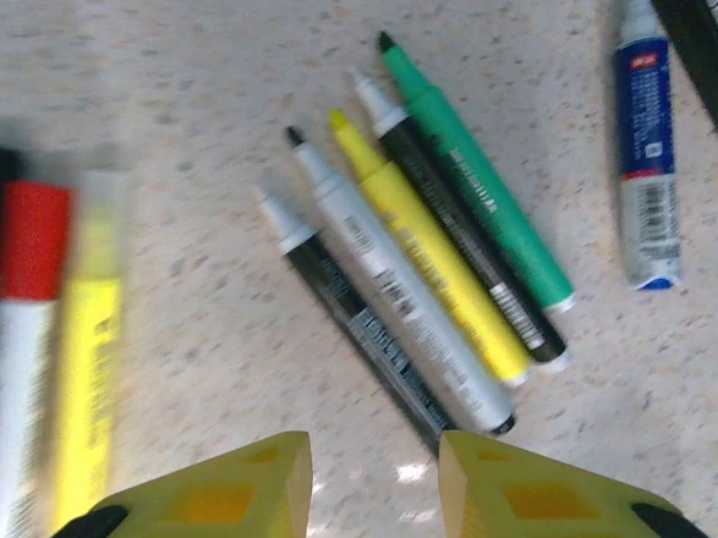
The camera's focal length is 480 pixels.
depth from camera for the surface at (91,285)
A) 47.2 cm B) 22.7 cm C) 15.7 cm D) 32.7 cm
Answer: C)
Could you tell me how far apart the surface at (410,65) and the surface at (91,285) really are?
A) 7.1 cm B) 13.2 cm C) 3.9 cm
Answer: B)
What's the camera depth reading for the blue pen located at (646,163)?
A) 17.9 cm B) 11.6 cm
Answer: A)
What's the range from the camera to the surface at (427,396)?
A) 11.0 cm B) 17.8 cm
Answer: B)
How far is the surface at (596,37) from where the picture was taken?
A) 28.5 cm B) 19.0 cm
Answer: B)
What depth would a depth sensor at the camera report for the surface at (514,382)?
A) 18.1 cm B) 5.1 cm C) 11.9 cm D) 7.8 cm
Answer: A)
